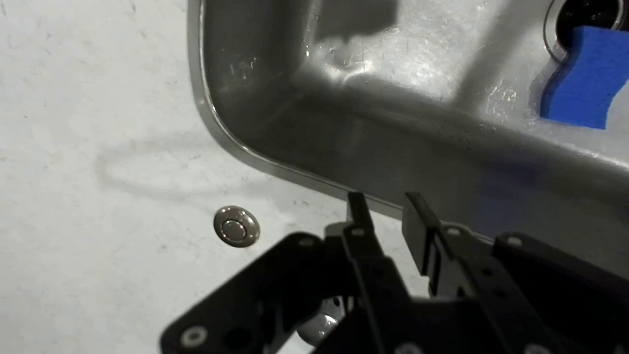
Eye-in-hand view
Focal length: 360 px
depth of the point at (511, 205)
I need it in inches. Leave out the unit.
15.4
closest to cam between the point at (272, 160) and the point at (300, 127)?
point at (272, 160)
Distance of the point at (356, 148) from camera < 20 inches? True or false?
True.
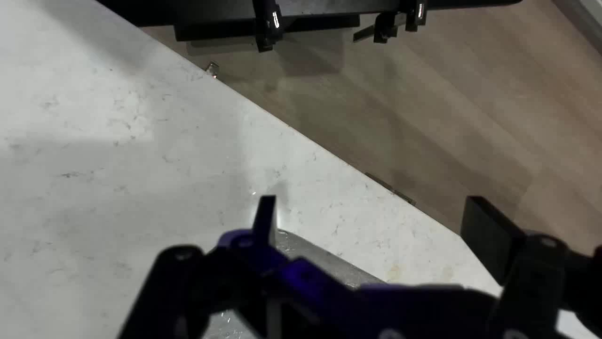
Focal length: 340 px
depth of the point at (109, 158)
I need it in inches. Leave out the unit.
12.4
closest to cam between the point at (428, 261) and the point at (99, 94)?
point at (99, 94)
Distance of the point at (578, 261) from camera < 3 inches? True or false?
False.
